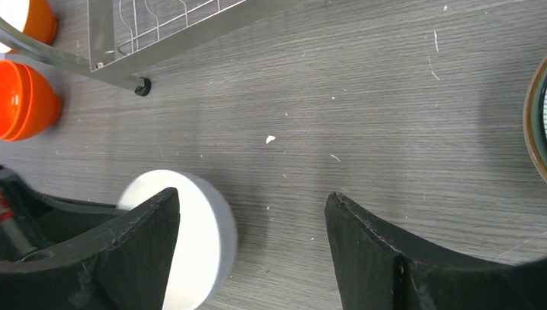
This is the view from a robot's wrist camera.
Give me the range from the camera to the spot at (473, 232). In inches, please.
~8.8 in.
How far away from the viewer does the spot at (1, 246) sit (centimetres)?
~19.2 cm.
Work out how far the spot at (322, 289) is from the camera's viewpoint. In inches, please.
~10.6 in.
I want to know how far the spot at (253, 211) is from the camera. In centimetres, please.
~30.6 cm.
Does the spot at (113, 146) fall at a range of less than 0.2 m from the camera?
No.
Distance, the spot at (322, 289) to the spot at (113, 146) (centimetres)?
~31.1 cm.
